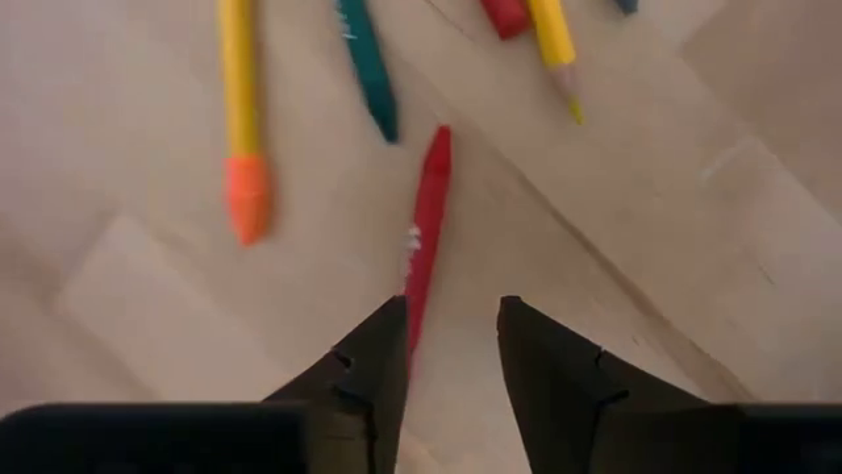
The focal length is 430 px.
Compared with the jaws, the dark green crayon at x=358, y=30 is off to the left.
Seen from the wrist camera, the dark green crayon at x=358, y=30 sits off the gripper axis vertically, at 6.7 centimetres up.
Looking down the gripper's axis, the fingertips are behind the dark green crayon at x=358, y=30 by 1.9 centimetres.
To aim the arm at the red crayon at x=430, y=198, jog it 0.7 centimetres to the left and 2.7 centimetres up.
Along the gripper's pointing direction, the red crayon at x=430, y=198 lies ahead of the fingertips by 1.3 centimetres.
